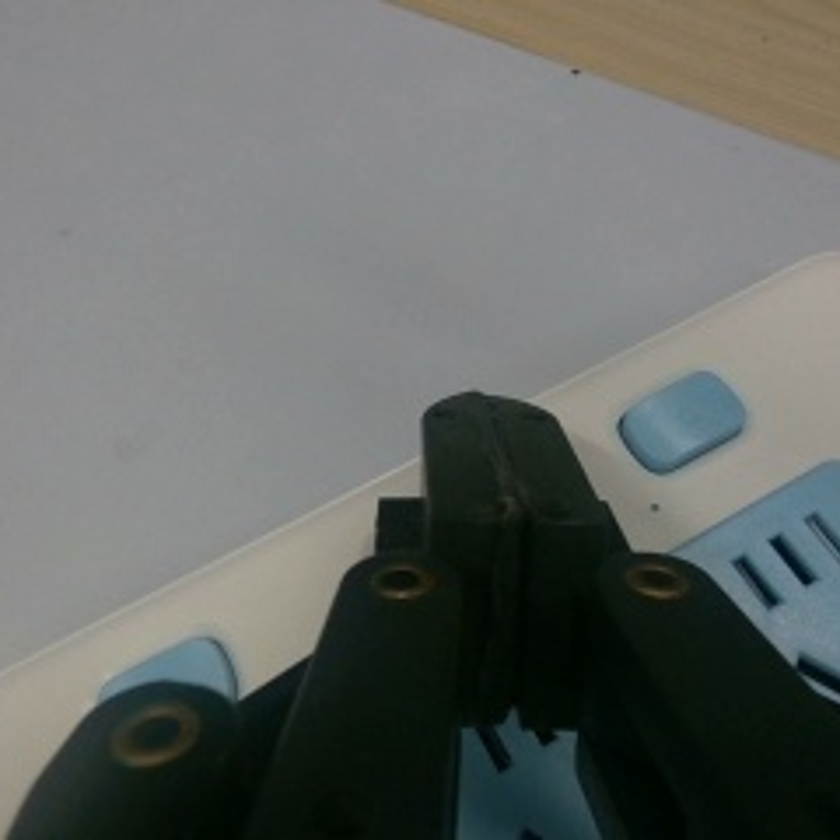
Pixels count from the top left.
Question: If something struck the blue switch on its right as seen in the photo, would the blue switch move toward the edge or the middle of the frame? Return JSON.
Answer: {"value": "the middle"}

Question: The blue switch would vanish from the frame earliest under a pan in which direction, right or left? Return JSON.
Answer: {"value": "left"}

